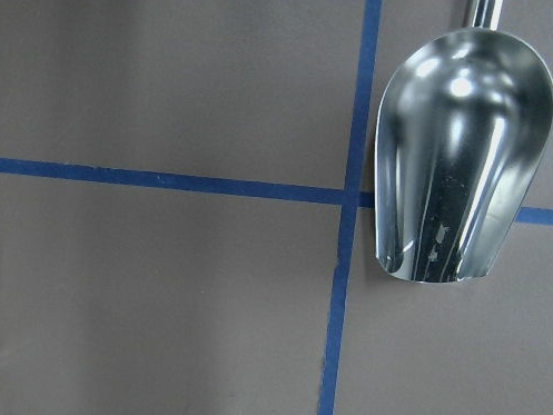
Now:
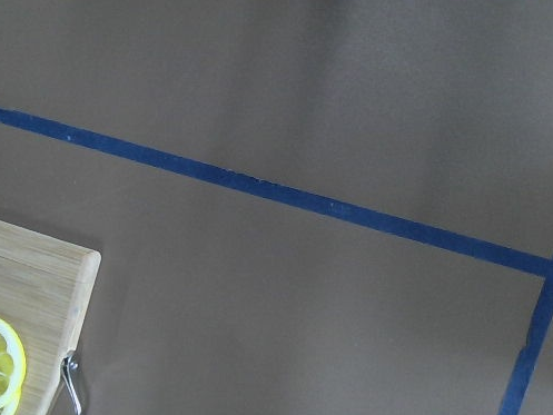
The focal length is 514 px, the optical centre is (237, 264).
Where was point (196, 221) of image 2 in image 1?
[47, 213]
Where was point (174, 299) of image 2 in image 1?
[42, 284]
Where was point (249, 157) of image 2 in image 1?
[82, 149]
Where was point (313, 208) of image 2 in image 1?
[144, 183]
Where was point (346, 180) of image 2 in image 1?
[166, 154]
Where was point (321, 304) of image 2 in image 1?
[167, 263]
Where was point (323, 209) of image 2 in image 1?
[152, 182]
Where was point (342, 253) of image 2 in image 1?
[175, 216]
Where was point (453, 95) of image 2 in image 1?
[238, 67]
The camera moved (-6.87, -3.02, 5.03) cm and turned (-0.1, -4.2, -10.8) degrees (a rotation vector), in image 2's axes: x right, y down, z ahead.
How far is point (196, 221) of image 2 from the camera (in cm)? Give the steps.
Same point in image 1: (47, 213)
Lens distortion: small
Corrected for the turn = (47, 213) rotated by (0.1, 4.2, 10.8) degrees = (101, 183)
Shift in x = 101 - 196 = -95 px
Pixels from centre = 101 - 237 = -136 px
Depth = (focal length * move right - pixels from centre * move ahead) / shift = (514 * (-6.87) - (-136) * 5.03) / (-95) = (-3531.18 - (-684.08)) / (-95) = -2847.1 / (-95) = 30.0 cm
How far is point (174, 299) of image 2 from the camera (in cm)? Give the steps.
Same point in image 1: (42, 284)
Lens distortion: small
Corrected for the turn = (42, 284) rotated by (0.1, 4.2, 10.8) degrees = (84, 250)
Shift in x = 84 - 174 = -90 px
Pixels from centre = 84 - 237 = -153 px
Depth = (focal length * move right - pixels from centre * move ahead) / shift = (514 * (-6.87) - (-153) * 5.03) / (-90) = (-3531.18 - (-769.59)) / (-90) = -2761.59 / (-90) = 30.7 cm
